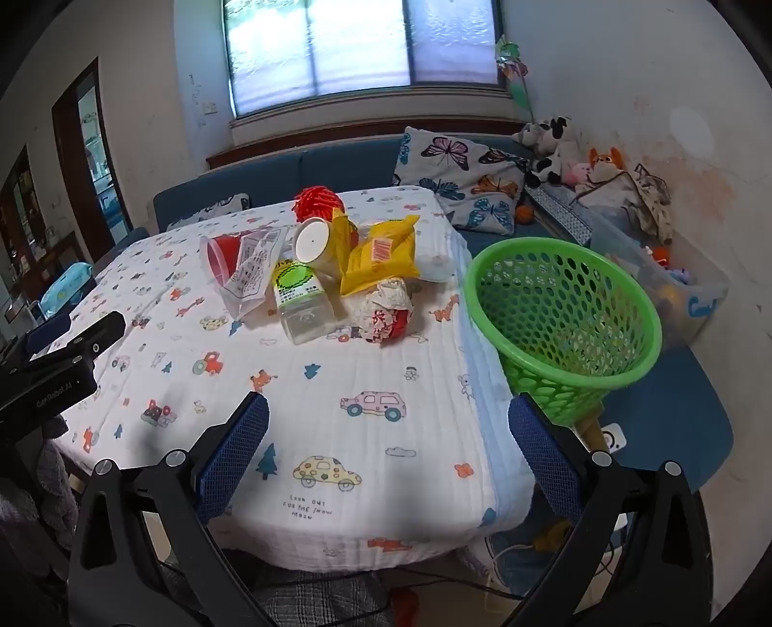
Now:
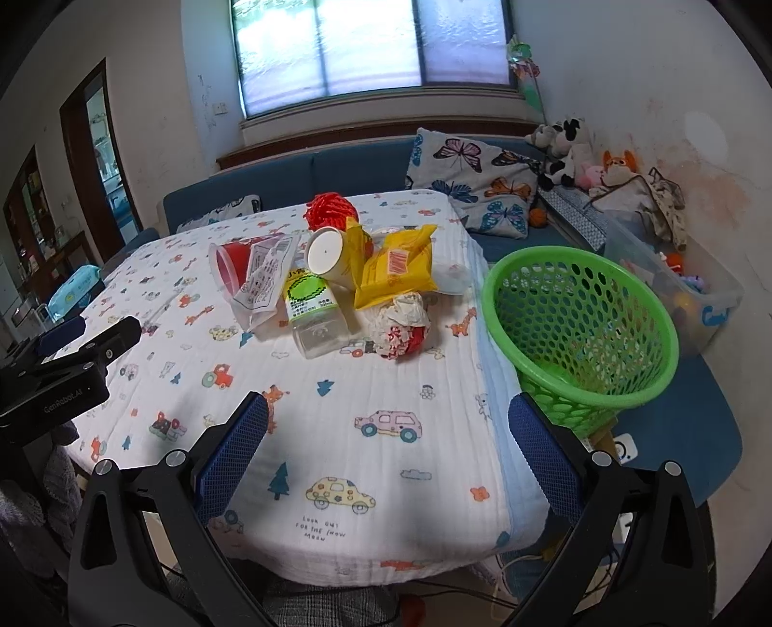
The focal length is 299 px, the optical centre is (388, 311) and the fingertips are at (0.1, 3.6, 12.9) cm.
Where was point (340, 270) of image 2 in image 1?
[327, 258]
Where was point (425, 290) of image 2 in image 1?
[408, 276]
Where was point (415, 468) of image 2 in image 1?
[399, 446]
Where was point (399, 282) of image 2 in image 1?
[382, 268]
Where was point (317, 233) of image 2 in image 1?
[305, 224]
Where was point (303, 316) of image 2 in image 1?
[291, 303]
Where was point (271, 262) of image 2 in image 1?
[260, 252]
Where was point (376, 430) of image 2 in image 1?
[361, 410]
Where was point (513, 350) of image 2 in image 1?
[496, 335]
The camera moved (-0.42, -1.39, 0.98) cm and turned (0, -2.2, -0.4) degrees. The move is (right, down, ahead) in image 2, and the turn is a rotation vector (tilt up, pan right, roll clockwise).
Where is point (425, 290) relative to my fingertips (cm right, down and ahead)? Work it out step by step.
In image 1: (408, 276)
Lens distortion: small
Without the rotation = (408, 276) rotated by (0, 2.2, 0.4) degrees = (420, 276)
Parallax in y = 276 − 290 = -14 px
Pixels from centre = 276 − 311 = -35 px
Depth = (focal length × move down − pixels from centre × move ahead) ÷ parallax = (299 × (-1.39) − (-35) × 0.98) ÷ (-14) = (-415.61 − (-34.3)) ÷ (-14) = -381.31 ÷ (-14) = 27.2 cm
Right of the camera = (x − centre x) × depth ÷ focal length = (425 − 388) × 27.2 ÷ 299 = 3.4 cm
Down from the camera = (y − centre y) × depth ÷ focal length = (290 − 311) × 27.2 ÷ 299 = -1.9 cm
Offset = (right, down, depth) − fingertips = (3.4, -1.9, 27.2) − (0.1, 3.6, 12.9) = (3.3, -5.5, 14.3) cm
Between the fingers? no
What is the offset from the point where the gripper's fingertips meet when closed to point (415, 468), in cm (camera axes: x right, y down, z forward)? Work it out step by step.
In image 1: (399, 446)
Lens distortion: too large to triangulate
Estimated depth ≈ 19.5 cm
Right of the camera ≈ 1.9 cm
Down from the camera ≈ 11.5 cm
Offset = (right, down, depth) − fingertips = (1.9, 11.5, 19.5) − (0.1, 3.6, 12.9) = (1.8, 7.9, 6.6) cm
Between the fingers? no
